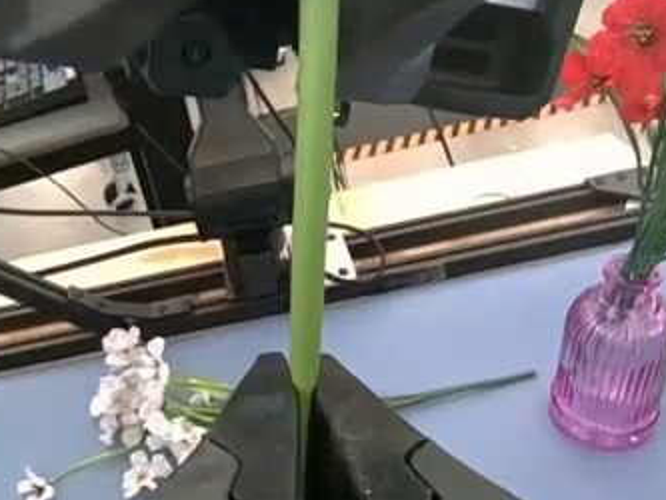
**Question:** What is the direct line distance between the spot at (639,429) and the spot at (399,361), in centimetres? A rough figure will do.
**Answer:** My estimate is 17cm.

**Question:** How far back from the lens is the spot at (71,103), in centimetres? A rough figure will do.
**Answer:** Somewhere near 85cm.

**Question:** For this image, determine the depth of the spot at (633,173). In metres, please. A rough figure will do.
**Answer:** Approximately 0.66m.

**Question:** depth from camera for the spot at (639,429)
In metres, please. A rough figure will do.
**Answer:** Its depth is about 0.44m.

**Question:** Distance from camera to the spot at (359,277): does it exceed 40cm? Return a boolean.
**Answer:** true

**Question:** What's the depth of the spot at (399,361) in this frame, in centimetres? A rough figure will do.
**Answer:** Its depth is about 52cm.

